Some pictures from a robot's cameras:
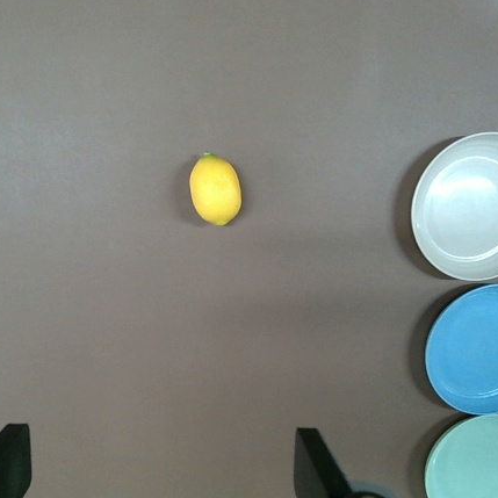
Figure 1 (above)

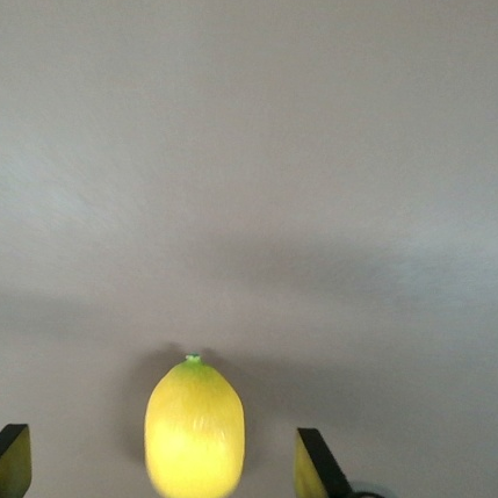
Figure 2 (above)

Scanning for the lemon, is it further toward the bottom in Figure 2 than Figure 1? yes
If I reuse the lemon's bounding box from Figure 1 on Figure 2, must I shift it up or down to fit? down
